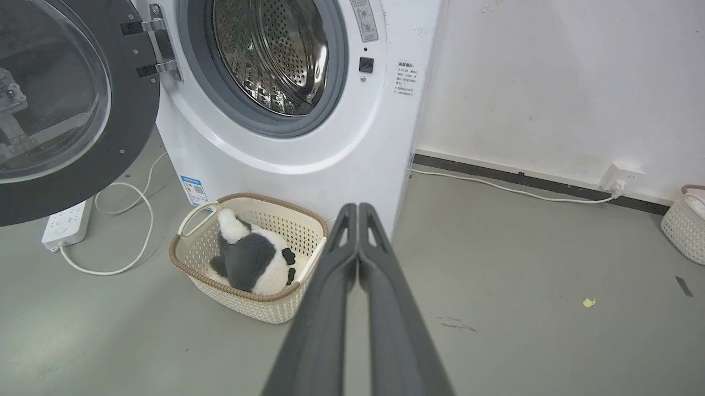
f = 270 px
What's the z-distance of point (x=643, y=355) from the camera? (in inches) Estimated at 21.6in.
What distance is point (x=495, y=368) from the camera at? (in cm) Close to 53.4cm.
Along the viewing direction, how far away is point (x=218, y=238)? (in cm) 65.5cm from the camera.
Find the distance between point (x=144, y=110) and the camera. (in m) Around 0.530m.
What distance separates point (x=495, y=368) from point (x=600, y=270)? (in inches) Estimated: 18.2in.
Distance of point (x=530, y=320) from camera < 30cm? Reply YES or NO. NO
